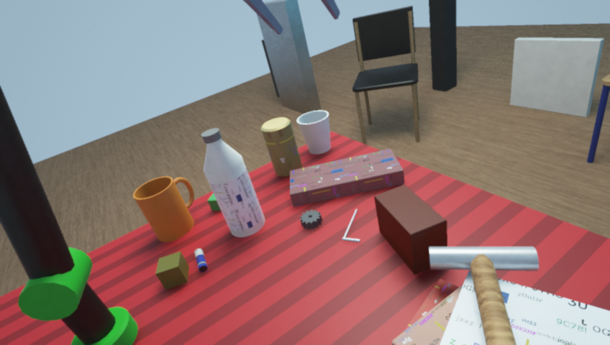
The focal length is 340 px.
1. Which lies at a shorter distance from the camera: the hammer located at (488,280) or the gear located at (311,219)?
The hammer is closer to the camera.
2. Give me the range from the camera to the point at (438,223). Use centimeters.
Estimated at 43.5 cm.
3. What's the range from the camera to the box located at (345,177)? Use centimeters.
It's about 65.8 cm away.
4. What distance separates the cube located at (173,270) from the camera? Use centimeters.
The depth is 54.1 cm.
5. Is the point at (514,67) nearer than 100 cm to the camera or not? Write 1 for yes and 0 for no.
0
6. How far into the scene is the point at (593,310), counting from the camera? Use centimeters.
Depth: 33.0 cm.
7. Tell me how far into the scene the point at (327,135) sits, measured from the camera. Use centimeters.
It's 81.8 cm away.
